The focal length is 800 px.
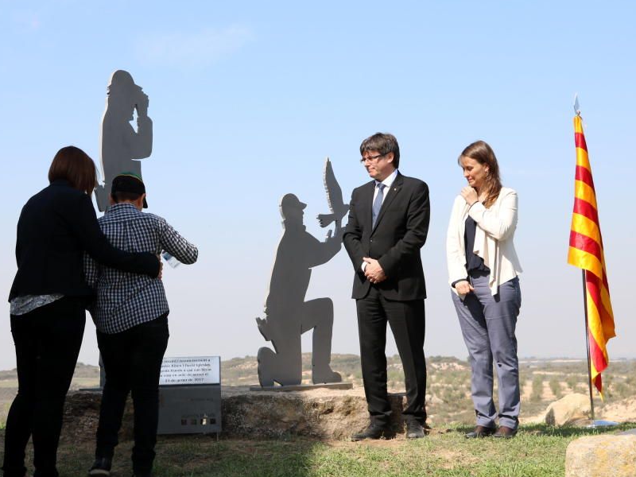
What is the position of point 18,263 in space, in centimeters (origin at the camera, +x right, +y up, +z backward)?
(-160, -13, -424)

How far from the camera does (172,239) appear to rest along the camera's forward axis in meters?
4.47

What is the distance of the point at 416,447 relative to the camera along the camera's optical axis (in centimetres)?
527

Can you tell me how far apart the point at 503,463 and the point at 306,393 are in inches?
85.1

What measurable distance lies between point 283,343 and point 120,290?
292 centimetres

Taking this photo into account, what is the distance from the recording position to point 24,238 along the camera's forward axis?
4.21 m

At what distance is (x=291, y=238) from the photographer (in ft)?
23.4

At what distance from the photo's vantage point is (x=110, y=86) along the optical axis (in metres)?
7.04

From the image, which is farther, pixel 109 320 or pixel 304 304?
pixel 304 304

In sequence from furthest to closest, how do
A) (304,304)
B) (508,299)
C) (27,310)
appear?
(304,304)
(508,299)
(27,310)

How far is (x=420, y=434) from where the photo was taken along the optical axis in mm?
5768

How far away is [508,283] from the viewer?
559cm

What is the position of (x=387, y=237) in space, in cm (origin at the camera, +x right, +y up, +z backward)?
(50, 1, -574)

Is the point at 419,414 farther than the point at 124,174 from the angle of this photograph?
Yes

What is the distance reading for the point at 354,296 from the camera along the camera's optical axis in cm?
588

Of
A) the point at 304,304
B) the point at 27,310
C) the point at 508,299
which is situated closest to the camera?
the point at 27,310

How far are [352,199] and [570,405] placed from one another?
5084 mm

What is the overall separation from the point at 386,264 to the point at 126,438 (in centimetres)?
238

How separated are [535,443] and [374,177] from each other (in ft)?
7.02

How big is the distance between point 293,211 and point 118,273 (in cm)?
297

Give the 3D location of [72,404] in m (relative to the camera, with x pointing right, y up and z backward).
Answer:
(-1.87, -1.26, -6.05)

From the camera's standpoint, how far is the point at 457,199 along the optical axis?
5.91 meters
